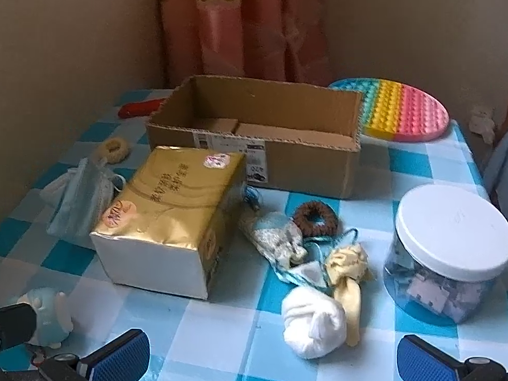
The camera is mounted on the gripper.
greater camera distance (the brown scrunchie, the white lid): the brown scrunchie
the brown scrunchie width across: 0.042 m
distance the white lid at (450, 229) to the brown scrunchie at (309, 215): 0.145 m
